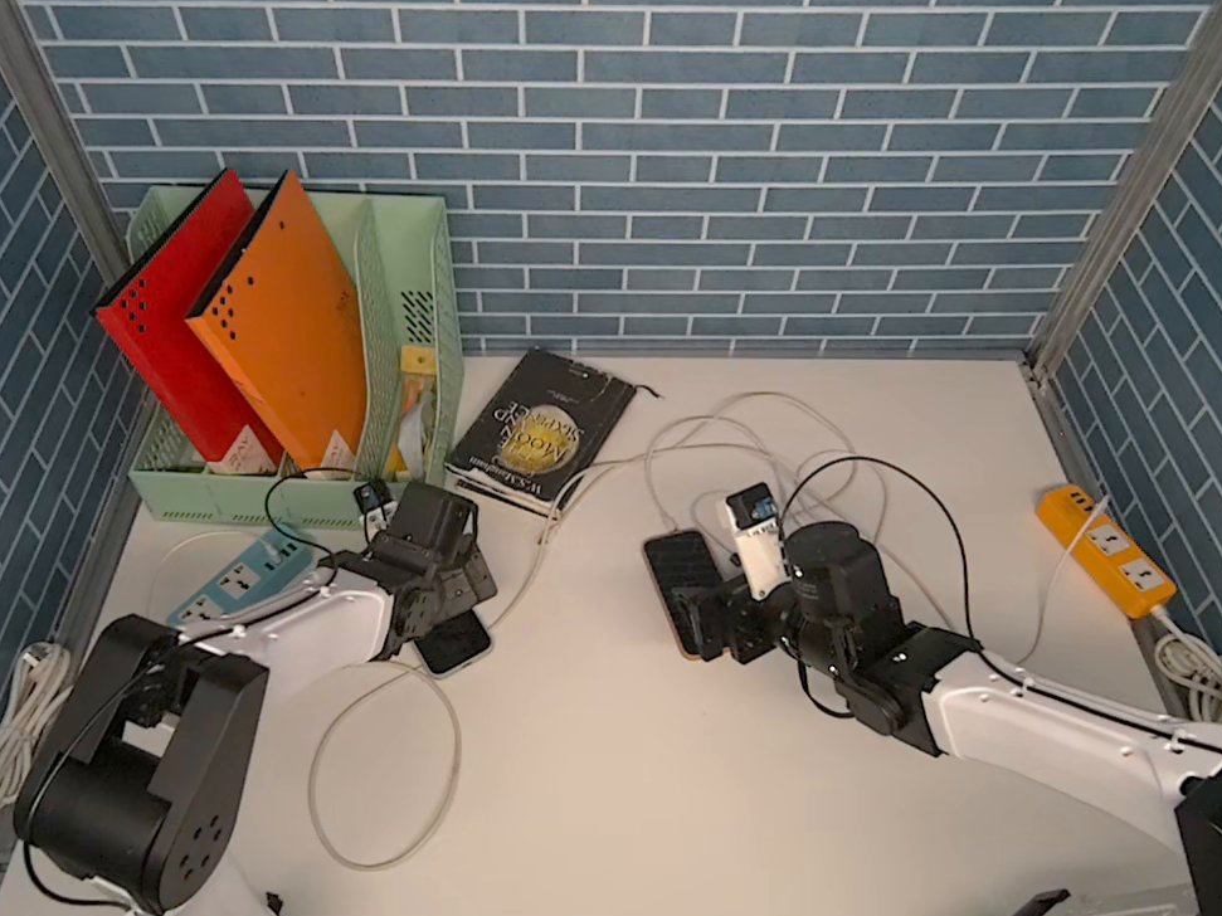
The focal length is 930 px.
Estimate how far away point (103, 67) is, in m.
0.956
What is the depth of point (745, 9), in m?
0.913
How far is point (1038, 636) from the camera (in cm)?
97.8
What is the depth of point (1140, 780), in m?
0.488
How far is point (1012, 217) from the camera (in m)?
1.115
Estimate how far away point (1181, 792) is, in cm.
46.9
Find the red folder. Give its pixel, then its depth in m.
(142, 316), 0.876 m
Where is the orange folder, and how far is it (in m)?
(267, 320), 0.866 m
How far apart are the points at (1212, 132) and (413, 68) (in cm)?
83.2
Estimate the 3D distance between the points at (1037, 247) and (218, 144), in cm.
98.2
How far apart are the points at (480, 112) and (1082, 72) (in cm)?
63.6
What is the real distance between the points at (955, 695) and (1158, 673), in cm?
52.4
